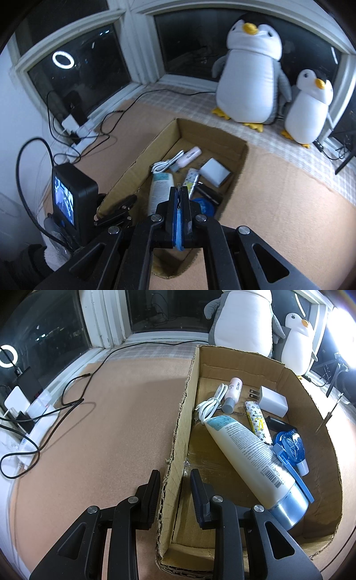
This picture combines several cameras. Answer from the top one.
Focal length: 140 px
Query: For my depth test, please say which of point (81, 142) and the thin blue strip at (178, 225) is the farther object.
Result: Point (81, 142) is more distant.
Query: Along the viewing direction, how far away is point (271, 231)? Measure in inches.
Result: I'd estimate 7.3 inches.
Query: which of point (96, 114) and point (81, 202) does the camera see from farther away
Result: It's point (96, 114).
Query: depth of point (120, 104) relative to point (252, 157), how much more
Measure in inches.
Result: Depth difference is 7.6 inches.
Query: depth of point (260, 198)
Measure in inches.
Result: Roughly 8.9 inches.
Query: Point (81, 202) to the thin blue strip at (178, 225), how far? Measure in inches.
Result: It's about 3.8 inches.
